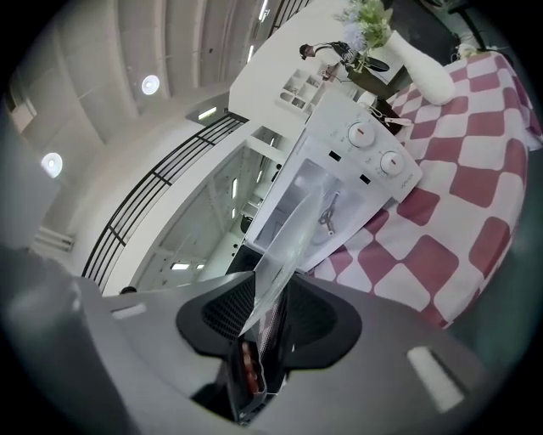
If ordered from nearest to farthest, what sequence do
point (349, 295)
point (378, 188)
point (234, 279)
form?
point (349, 295) → point (234, 279) → point (378, 188)

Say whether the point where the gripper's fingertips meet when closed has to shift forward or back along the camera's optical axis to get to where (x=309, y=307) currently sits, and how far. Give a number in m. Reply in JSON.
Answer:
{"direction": "back", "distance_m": 0.030}

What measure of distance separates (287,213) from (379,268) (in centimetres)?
43.0

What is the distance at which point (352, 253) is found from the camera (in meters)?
0.273

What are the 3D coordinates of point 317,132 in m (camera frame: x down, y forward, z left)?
(-0.122, 0.168, -0.069)

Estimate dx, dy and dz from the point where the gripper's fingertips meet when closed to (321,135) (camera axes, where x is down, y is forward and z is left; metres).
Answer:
(-0.171, 0.062, -0.083)

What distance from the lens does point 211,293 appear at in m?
0.066

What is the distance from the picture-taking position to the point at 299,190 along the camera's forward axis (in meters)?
0.528

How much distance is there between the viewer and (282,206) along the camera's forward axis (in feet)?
1.890

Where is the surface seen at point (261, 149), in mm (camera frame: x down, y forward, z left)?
(-1493, 2756, 229)

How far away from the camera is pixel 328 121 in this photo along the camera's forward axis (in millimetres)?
154

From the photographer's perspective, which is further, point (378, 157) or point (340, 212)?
point (340, 212)

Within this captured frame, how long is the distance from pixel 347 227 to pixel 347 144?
7.56 inches

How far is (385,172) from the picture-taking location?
16.5 cm

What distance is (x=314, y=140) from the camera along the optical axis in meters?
0.200

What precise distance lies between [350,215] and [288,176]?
0.187 m

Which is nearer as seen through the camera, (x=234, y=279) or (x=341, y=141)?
(x=234, y=279)

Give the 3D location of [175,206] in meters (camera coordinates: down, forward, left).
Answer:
(-0.112, 1.749, 1.531)

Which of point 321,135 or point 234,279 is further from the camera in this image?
point 321,135

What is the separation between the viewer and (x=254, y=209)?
4064 mm

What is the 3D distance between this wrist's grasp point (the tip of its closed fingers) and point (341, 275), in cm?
25.4

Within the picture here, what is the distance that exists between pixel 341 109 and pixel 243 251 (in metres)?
0.374

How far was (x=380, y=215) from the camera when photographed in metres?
0.241

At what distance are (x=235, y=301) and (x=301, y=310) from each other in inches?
2.03

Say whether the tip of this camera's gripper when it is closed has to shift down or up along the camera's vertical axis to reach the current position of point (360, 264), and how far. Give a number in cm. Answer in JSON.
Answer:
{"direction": "down", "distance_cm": 5.7}

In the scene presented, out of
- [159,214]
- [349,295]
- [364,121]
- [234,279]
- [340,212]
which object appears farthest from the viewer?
[159,214]

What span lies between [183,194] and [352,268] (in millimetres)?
2328
